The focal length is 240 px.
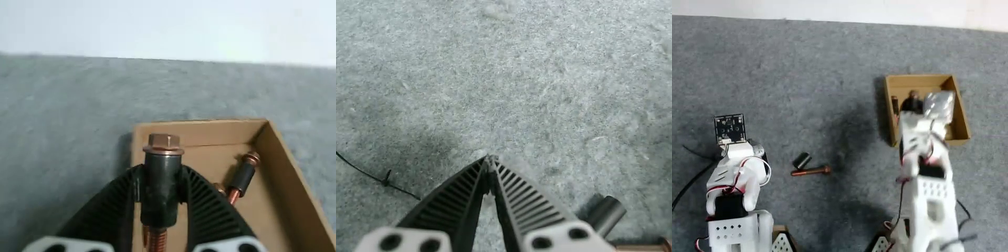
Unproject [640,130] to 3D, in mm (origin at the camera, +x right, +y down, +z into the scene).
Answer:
(124, 5, 218)

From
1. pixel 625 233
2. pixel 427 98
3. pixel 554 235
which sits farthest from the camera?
pixel 427 98

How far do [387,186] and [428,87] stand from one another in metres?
0.10

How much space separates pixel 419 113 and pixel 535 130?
0.11m

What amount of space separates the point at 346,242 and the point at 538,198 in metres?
0.17

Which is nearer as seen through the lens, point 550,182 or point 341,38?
point 550,182

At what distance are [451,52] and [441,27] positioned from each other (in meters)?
0.04

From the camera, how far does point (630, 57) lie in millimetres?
254

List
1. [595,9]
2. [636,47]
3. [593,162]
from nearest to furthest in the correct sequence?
[593,162], [636,47], [595,9]

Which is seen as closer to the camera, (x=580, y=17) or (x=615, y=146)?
(x=615, y=146)

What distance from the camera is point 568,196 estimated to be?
19.5 centimetres

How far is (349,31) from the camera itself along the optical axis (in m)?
0.28

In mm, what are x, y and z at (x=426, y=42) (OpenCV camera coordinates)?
(-87, -93, 266)

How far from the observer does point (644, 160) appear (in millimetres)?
207

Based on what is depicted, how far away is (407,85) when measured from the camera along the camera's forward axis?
0.797ft

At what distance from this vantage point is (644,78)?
0.794 feet

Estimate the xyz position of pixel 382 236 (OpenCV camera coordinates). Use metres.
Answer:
(-0.037, 0.034, 0.071)

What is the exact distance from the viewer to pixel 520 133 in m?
0.22

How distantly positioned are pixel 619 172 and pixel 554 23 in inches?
7.06

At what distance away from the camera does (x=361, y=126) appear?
0.735 feet

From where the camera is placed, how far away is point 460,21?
0.28m

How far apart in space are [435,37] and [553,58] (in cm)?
13.5

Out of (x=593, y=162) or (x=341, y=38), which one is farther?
(x=341, y=38)
